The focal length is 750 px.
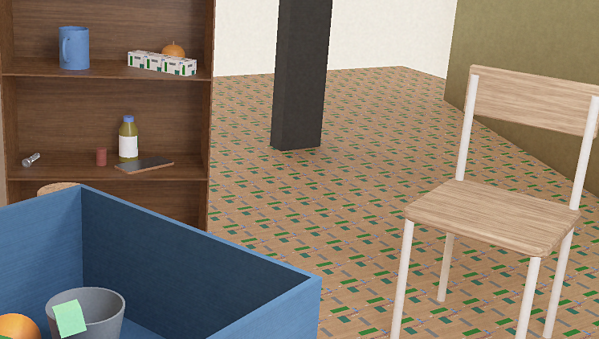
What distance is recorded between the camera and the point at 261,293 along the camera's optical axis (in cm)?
86.2

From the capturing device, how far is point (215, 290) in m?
0.906

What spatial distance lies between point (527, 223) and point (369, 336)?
620 mm

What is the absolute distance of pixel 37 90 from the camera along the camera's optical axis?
2.115 metres

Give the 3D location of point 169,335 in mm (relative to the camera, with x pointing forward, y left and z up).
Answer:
(976, 169, -216)

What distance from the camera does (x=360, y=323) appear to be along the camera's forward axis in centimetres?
250.3

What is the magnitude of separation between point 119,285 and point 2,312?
151 mm

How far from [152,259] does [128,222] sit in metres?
0.058

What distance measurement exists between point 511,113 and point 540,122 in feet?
0.310

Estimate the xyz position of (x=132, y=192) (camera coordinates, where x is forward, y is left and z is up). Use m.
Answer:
(2.271, 0.505, -0.069)

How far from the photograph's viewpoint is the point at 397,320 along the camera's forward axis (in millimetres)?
2355

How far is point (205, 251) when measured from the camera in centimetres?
90.2

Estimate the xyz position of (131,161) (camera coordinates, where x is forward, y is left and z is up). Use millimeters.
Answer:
(2132, 479, 22)

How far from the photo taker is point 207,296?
3.007ft

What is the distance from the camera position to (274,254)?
9.712ft

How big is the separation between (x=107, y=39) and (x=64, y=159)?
36.2 centimetres

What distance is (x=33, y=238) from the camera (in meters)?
0.972
